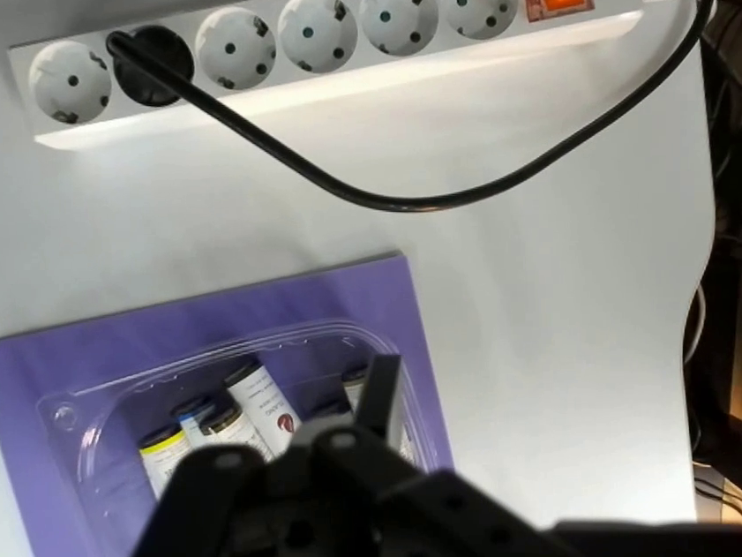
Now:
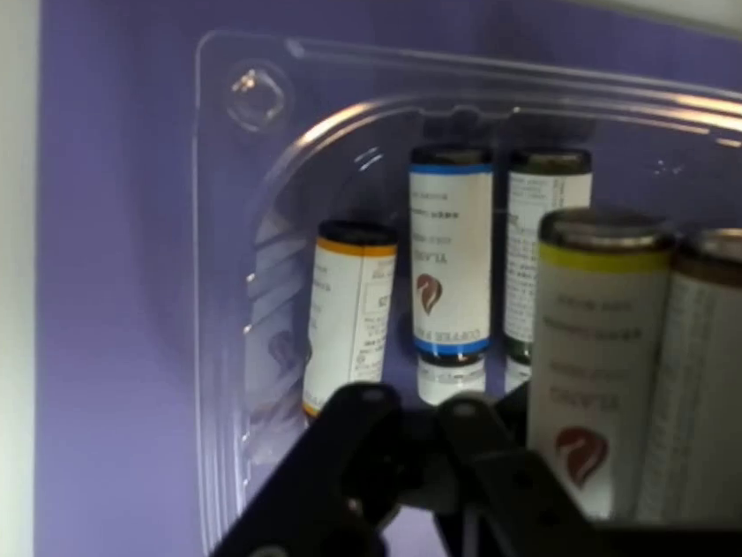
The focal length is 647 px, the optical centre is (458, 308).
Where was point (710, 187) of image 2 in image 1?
[338, 345]
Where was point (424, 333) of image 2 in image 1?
hidden
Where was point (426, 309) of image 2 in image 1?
hidden
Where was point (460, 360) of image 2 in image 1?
hidden
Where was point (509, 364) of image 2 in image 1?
hidden
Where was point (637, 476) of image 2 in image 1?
on the gripper
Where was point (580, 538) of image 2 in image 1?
on the gripper
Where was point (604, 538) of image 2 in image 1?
on the gripper
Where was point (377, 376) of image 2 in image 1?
hidden
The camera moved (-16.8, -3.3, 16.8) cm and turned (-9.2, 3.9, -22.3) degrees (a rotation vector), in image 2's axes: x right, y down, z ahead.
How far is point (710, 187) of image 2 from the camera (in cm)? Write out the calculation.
Match in image 1: (338, 345)
Lens distortion: small
Without the rotation = (338, 345) rotated by (9.2, -3.9, 22.3) degrees = (307, 185)
Parallax in x = 307 − 710 = -403 px
Pixels from centre = 307 − 458 = -151 px
Depth = (focal length × move right − pixels from centre × move ahead) / parallax = (647 × (-16.8) − (-151) × 16.8) / (-403) = (-10869.6 − (-2536.8)) / (-403) = -8332.8 / (-403) = 20.7 cm
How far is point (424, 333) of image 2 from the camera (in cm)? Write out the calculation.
Match in image 1: hidden, so can't triangulate
Estimated depth ≈ 19.3 cm
